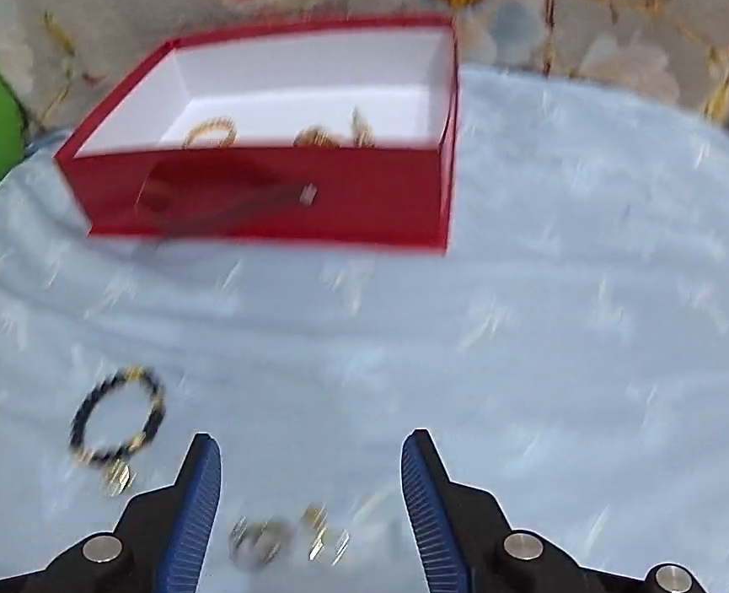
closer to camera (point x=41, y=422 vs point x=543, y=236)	Point x=41, y=422
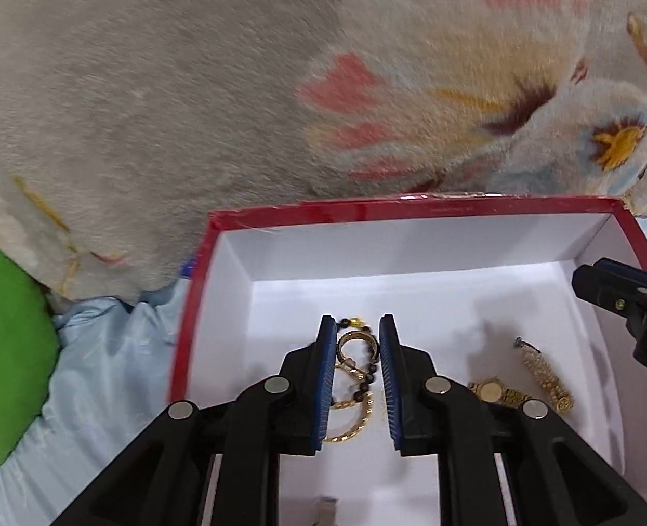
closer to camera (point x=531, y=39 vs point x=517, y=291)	Point x=531, y=39
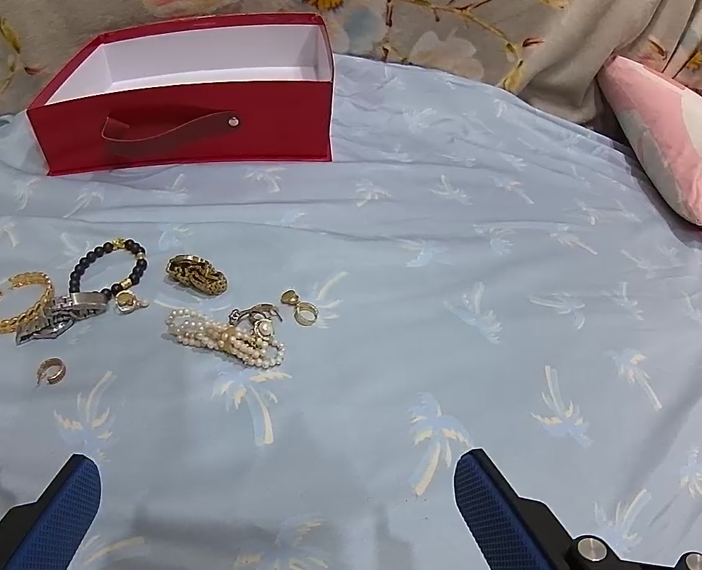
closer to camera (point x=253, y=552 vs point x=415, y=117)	Point x=253, y=552
